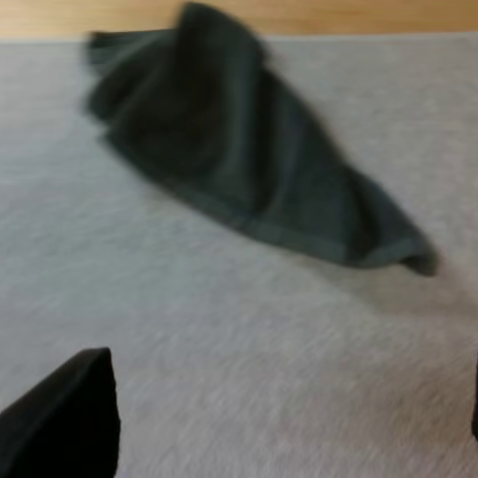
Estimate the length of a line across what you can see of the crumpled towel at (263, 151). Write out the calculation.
Real size ≈ 10.8 cm
Endpoints: (196, 209), (312, 111)
Size in pixels = √((312 − 196)² + (209 − 111)²) = 152 px
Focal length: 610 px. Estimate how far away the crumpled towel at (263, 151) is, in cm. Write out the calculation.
Distance = focal length × real size ÷ size in pixels = 610 × 10.8 ÷ 152 = 43.3 cm
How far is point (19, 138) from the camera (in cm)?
48.7
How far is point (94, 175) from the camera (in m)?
0.46
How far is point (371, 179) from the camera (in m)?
0.44
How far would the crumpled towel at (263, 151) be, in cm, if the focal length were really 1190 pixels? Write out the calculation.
Distance = focal length × real size ÷ size in pixels = 1190 × 10.8 ÷ 152 = 84.6 cm
